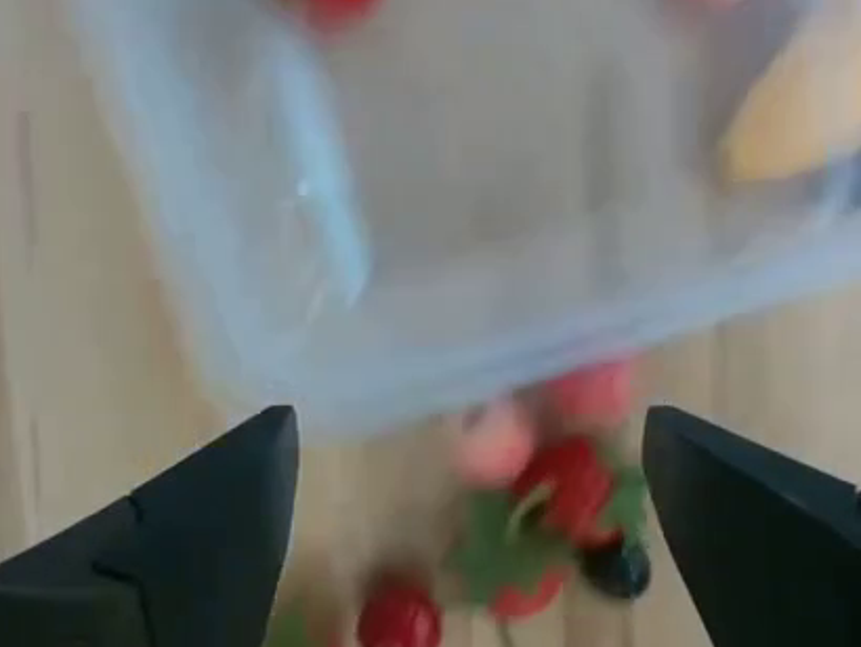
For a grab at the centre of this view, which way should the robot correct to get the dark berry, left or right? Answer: right
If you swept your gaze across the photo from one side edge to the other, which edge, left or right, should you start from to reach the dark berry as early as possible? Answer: right
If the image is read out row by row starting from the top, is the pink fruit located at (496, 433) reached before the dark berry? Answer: yes
